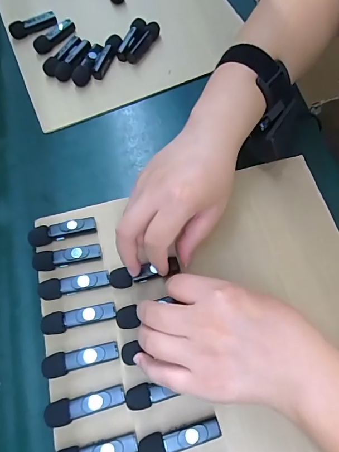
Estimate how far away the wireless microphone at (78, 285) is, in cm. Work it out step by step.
Opposite edges: (37, 291), (109, 276)
Actual size parallel to the image plane ≈ 6.8 cm
Size in the image = sqrt((109 - 37)^2 + (291 - 276)^2) = 74 px
Focal length ≈ 340 px
Distance = focal length * actual size / size in the image = 340 * 6.8 / 74 = 31.2 cm
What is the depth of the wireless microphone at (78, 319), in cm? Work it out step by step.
Opposite edges: (41, 326), (115, 312)
Actual size parallel to the image plane ≈ 6.9 cm
Size in the image = sqrt((115 - 41)^2 + (326 - 312)^2) = 75 px
Distance = focal length * actual size / size in the image = 340 * 6.9 / 75 = 31.3 cm
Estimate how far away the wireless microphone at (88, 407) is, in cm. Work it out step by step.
Opposite edges: (44, 419), (123, 389)
Actual size parallel to the image plane ≈ 7.0 cm
Size in the image = sqrt((123 - 44)^2 + (419 - 389)^2) = 85 px
Distance = focal length * actual size / size in the image = 340 * 7.0 / 85 = 28.0 cm
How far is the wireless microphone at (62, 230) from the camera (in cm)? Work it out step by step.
Opposite edges: (27, 239), (95, 221)
Actual size parallel to the image plane ≈ 7.1 cm
Size in the image = sqrt((95 - 27)^2 + (239 - 221)^2) = 70 px
Distance = focal length * actual size / size in the image = 340 * 7.1 / 70 = 34.5 cm
